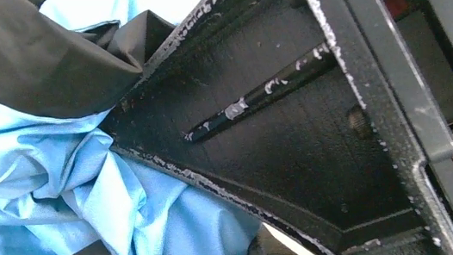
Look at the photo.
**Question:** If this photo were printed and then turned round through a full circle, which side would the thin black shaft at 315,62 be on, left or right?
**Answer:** Right.

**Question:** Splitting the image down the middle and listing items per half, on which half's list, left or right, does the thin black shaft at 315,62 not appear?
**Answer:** Left.

